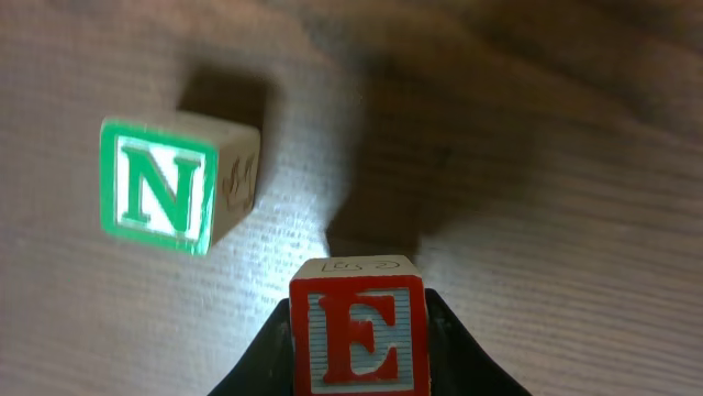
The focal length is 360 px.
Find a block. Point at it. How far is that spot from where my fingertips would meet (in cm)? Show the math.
Where the fingertips would meet: at (347, 327), depth ≈ 9.5 cm
Block: at (357, 295), depth ≈ 7.9 cm
Forward = object depth − fingertip depth = 7.9 − 9.5 = -1.6 cm
Right of the fingertips ≈ 0.2 cm
Down from the fingertips ≈ -1.3 cm
Distance = √(forward² + right² + down²) = √((-1.6)² + 0.2² + (-1.3)²) = 2.1 cm
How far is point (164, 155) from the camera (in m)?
0.084
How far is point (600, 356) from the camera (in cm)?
12.1
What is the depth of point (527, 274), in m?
0.115
